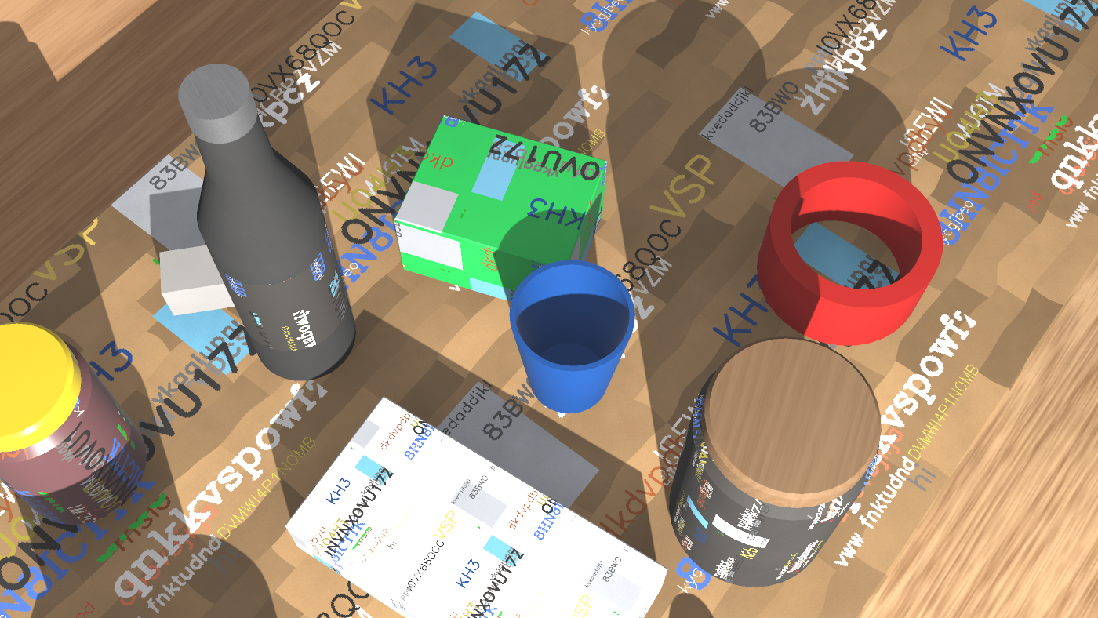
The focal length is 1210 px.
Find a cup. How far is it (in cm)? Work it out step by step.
Pixel: (571, 332)
Opposite edges: (535, 395), (595, 265)
Size in the image = sqrt((595 - 535)^2 + (395 - 265)^2) = 143 px
True size ≈ 8.2 cm
Distance = focal length * true size / size in the image = 1210 * 8.2 / 143 = 69.4 cm
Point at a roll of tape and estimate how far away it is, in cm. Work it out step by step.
Pixel: (867, 209)
Opposite edges: (771, 214), (924, 291)
Size in the image = sqrt((924 - 771)^2 + (291 - 214)^2) = 171 px
True size ≈ 9.7 cm
Distance = focal length * true size / size in the image = 1210 * 9.7 / 171 = 68.6 cm
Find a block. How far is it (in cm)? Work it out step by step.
Pixel: (192, 281)
Opposite edges: (189, 248), (199, 311)
Size in the image = sqrt((199 - 189)^2 + (311 - 248)^2) = 64 px
True size ≈ 3.8 cm
Distance = focal length * true size / size in the image = 1210 * 3.8 / 64 = 71.8 cm
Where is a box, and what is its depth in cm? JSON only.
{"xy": [461, 533], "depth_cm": 62.4}
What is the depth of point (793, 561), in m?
0.610
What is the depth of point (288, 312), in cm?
63.3
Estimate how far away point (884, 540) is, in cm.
66.4
